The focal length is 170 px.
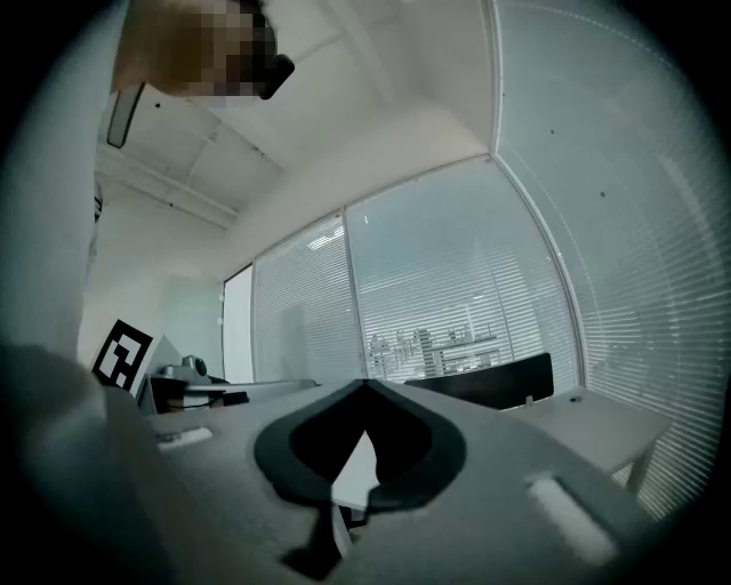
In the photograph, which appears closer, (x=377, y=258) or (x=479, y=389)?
(x=479, y=389)

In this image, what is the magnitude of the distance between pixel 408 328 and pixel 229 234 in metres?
2.77

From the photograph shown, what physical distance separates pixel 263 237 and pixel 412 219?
1.53 meters

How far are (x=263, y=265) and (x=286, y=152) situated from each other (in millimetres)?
1403

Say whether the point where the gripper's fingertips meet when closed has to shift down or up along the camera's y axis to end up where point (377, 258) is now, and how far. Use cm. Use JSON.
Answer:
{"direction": "up", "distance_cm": 26.6}

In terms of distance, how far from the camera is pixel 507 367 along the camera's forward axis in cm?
66.0

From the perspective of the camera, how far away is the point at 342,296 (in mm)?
1121

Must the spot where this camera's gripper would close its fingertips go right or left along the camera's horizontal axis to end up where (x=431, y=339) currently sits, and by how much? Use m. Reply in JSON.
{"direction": "right", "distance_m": 0.339}

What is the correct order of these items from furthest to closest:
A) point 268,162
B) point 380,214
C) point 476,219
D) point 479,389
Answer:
point 268,162 → point 380,214 → point 476,219 → point 479,389

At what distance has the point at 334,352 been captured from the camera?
1.07 m

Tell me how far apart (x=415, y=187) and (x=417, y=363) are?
3.663 ft

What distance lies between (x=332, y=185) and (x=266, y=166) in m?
1.17

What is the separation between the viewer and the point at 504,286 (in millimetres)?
751

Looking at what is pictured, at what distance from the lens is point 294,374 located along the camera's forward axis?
1.17 m

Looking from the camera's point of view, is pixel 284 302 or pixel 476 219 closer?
pixel 476 219

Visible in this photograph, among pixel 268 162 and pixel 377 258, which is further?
pixel 268 162

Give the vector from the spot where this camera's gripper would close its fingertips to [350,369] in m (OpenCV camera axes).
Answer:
(-0.103, 0.420, 0.900)

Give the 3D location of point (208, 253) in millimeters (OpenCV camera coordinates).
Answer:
(-2206, -549, 1853)

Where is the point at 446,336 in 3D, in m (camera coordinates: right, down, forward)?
(0.403, 0.226, 0.834)

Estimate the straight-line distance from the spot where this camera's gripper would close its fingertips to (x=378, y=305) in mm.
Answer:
910

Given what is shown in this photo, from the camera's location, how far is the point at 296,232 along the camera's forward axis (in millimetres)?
1425

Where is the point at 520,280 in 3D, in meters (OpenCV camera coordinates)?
(0.782, -0.063, 0.718)

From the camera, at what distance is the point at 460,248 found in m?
0.87

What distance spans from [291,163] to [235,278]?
157.3 centimetres

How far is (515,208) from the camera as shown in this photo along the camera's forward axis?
767 mm

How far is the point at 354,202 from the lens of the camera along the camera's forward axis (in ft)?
4.04

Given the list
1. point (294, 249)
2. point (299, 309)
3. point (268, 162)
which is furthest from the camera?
point (268, 162)
